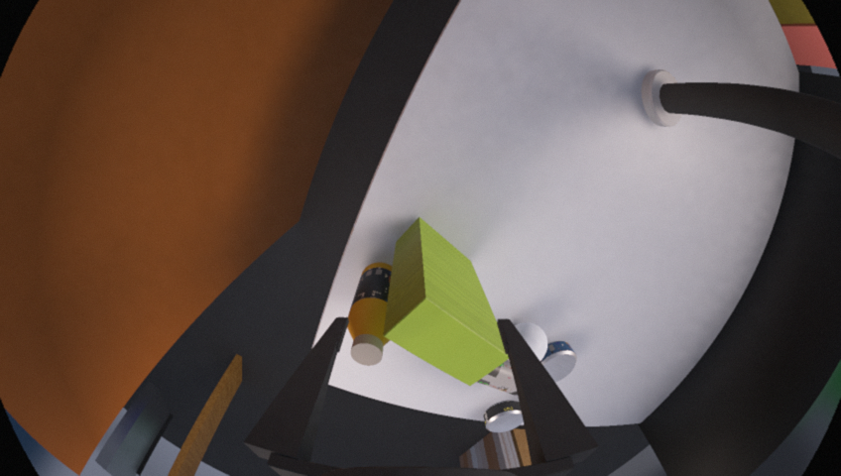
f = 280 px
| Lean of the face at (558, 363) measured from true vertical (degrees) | 90 |
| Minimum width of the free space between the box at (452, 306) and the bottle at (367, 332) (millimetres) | 30 |
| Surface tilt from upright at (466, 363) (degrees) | 90 |
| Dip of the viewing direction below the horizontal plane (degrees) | 69 |
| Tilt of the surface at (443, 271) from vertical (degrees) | 0 |
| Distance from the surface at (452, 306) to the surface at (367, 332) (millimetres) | 100 |
